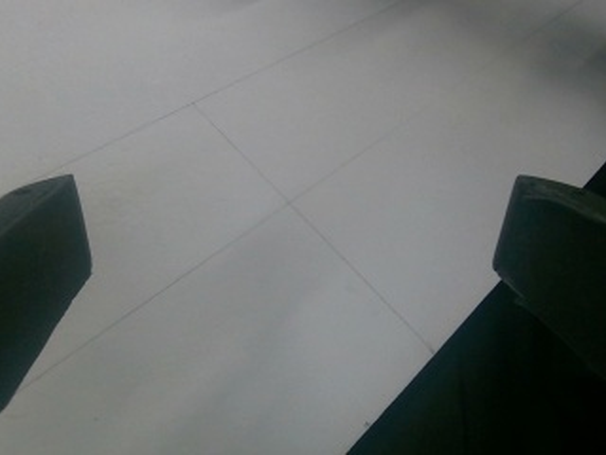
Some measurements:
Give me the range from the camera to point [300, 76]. 11.3 in.
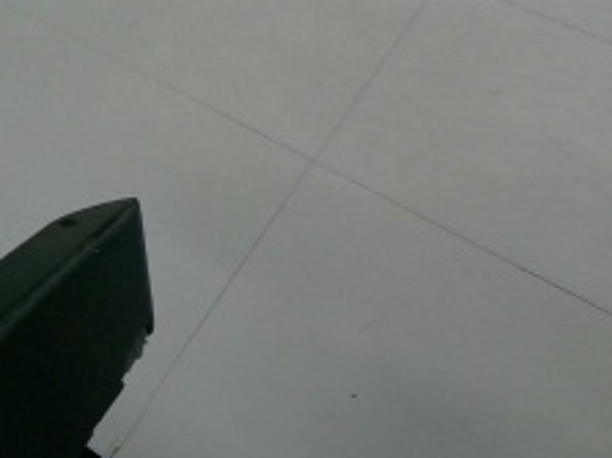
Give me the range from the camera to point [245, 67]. 8.8 in.
